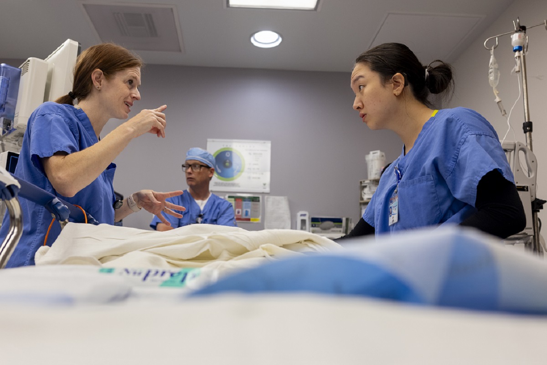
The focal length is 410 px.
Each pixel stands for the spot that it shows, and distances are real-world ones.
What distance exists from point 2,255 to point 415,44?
3.56m

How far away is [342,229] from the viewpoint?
3.71 m

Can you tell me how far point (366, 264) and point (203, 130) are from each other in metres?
3.76

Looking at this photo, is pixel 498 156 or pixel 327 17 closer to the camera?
pixel 498 156

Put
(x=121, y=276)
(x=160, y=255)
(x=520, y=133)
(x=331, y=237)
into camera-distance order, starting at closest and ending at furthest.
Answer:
(x=121, y=276), (x=160, y=255), (x=520, y=133), (x=331, y=237)

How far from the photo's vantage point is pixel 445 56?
371 cm

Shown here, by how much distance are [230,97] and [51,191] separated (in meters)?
2.98

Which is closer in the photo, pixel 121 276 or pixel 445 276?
pixel 445 276

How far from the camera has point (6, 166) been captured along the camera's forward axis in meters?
1.46

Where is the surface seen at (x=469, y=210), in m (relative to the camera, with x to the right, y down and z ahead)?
(0.54, 0.08, 1.12)

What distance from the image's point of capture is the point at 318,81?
4.04m

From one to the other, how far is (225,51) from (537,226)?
2800 millimetres

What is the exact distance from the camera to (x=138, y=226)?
3691 mm

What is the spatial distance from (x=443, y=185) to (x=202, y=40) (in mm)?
2869

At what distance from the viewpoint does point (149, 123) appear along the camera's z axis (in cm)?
126

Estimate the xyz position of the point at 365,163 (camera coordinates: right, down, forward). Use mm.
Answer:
(892, -183, 3932)

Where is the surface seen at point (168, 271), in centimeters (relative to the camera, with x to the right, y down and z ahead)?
(-12, 10, 47)

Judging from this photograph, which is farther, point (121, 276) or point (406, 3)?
point (406, 3)

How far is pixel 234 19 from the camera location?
320 cm

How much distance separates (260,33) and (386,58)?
2.16 meters

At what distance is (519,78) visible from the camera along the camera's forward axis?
103 inches

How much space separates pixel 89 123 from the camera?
50.6 inches

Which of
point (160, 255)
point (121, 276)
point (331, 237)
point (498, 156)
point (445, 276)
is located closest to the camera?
point (445, 276)
